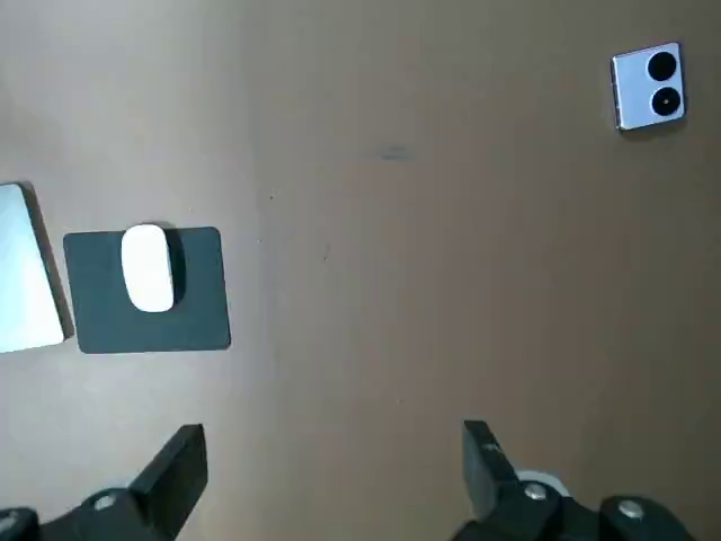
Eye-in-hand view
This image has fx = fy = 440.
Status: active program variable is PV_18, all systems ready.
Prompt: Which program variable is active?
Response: The active program variable is PV_18.

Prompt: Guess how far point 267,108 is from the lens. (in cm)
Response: 53.3

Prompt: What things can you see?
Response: I can see a white mouse on a dark mouse pad, part of a pale flat object with rounded corners, a small silver device with two round black circles, and black gripper parts, all over a plain surface.

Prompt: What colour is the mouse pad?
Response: Dark grey-green.

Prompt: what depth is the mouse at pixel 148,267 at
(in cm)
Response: 55.4

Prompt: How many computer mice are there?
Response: Just one.

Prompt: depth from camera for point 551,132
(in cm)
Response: 52.9

